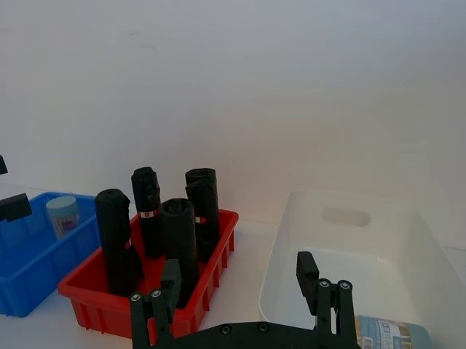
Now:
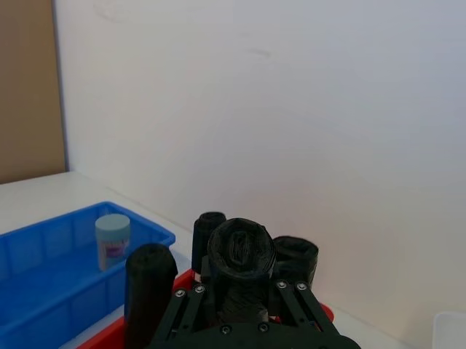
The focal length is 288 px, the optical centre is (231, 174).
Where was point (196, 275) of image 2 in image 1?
[142, 214]
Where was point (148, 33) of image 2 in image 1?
[46, 39]
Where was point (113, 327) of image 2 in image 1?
[93, 256]
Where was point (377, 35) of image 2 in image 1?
[225, 29]
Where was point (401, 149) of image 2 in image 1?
[256, 101]
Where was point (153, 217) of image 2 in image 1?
hidden
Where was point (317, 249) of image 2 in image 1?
[214, 170]
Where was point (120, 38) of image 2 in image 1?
[15, 46]
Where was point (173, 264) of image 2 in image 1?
[126, 197]
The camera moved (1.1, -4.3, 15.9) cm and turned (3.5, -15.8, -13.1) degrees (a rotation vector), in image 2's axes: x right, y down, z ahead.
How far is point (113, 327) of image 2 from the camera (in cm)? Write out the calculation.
In image 1: (93, 256)
Lens distortion: small
With the camera's turn undone = (93, 256) rotated by (-3.5, 15.8, 13.1) degrees = (164, 244)
Disparity in y = 244 − 327 = -83 px
Pixels from centre = 244 − 174 = 70 px
Depth = (focal length × move down − pixels from centre × move ahead) ÷ disparity = (288 × (-4.3) − 70 × 15.9) ÷ (-83) = (-1238.4 − 1113) ÷ (-83) = -2351.4 ÷ (-83) = 28.3 cm
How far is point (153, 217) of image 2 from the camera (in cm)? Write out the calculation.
In image 1: hidden, so can't triangulate
Estimated depth ≈ 62.2 cm
